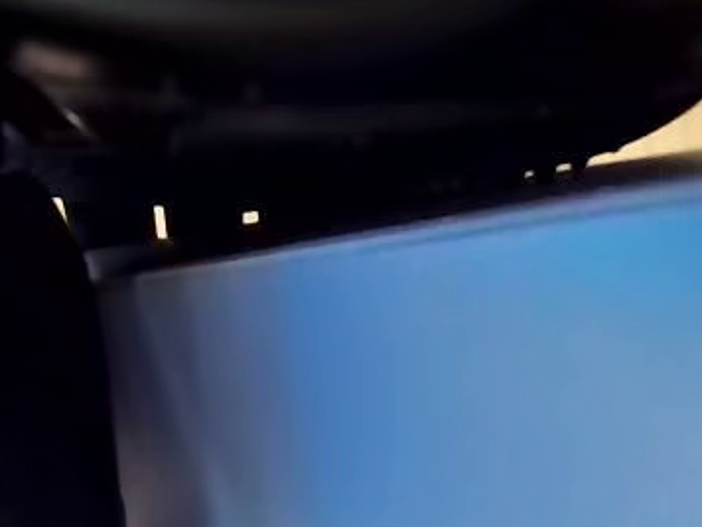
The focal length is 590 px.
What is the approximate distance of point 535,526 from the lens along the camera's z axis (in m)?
0.05

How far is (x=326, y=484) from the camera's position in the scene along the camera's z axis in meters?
0.06

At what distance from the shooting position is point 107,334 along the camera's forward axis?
0.227ft

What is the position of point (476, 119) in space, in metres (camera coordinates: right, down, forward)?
(0.013, -0.015, 0.068)

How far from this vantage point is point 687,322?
4.3cm

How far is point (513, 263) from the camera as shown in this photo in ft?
0.15

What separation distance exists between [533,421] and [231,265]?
32 millimetres

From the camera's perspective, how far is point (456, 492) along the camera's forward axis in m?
0.06

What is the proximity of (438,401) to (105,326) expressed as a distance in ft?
0.14

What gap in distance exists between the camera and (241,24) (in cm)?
4.9

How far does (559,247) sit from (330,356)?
0.071 ft

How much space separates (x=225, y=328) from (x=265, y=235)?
0.45 inches

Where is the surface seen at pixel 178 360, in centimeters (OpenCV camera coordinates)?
(-2.0, 1.1, 6.7)

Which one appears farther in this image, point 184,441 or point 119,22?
point 184,441

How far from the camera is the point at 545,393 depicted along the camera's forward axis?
0.05 metres

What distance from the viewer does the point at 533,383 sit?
0.05 metres

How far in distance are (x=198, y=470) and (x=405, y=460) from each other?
28 mm

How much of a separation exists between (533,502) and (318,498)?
2.1 cm

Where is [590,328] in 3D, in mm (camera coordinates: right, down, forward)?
(17, 5, 46)
